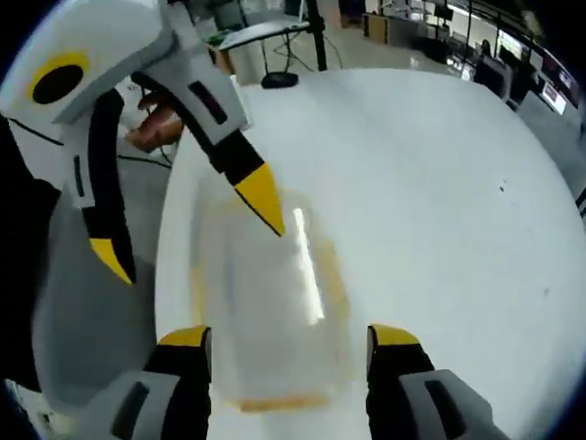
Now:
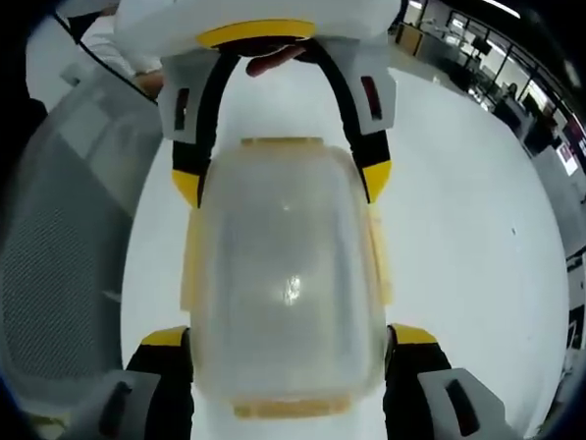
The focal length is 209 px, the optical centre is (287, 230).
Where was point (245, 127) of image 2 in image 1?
hidden
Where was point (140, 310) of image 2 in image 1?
[172, 322]
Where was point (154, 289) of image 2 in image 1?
[181, 303]
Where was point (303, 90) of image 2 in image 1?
[273, 118]
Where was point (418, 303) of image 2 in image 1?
[398, 277]
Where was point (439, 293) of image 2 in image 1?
[419, 264]
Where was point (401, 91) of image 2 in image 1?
[364, 90]
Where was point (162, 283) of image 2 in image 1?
[186, 297]
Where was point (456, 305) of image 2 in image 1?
[442, 273]
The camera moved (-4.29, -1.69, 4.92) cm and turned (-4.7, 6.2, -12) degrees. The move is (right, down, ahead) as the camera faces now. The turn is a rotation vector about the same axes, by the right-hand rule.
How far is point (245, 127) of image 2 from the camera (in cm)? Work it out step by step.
In image 1: hidden, so can't triangulate
Depth by eye ≈ 25.4 cm
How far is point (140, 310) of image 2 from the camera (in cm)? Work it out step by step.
In image 1: (172, 322)
Lens distortion: too large to triangulate
Depth by eye ≈ 16.2 cm
